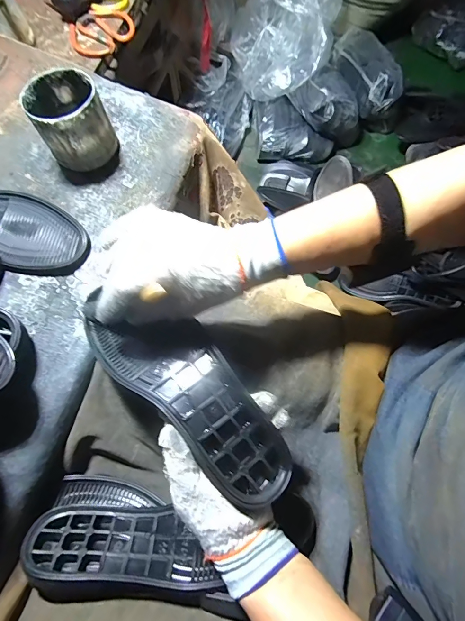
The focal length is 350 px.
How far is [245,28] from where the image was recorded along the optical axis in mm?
1087

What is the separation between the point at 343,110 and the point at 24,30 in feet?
2.66

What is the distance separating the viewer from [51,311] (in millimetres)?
421

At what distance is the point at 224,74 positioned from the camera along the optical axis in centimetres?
117.3

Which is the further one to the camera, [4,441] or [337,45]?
[337,45]

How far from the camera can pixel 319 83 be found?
3.296 feet

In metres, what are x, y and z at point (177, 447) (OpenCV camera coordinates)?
(-0.050, 0.124, 0.315)

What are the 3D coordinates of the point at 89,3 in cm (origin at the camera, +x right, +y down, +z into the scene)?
(-26.7, -57.3, 64.6)

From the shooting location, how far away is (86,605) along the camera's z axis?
1.123 feet

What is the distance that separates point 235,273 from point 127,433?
9.53 inches

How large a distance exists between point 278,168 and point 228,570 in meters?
1.03

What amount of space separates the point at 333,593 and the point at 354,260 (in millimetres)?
294

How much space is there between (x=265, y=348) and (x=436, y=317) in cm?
21.9

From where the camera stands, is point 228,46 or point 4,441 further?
point 228,46

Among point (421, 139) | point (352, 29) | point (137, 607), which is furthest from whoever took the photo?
point (352, 29)

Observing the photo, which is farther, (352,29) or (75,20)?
(352,29)

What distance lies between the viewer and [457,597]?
0.21 meters

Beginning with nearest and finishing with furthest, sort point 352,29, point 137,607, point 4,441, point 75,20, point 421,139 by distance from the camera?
1. point 137,607
2. point 4,441
3. point 75,20
4. point 421,139
5. point 352,29

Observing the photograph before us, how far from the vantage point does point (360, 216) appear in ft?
1.01

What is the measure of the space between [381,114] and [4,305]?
1167mm

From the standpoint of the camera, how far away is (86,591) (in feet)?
1.08

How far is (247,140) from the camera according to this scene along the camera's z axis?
1197 millimetres

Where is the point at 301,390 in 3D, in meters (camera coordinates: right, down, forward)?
(0.081, 0.093, 0.405)
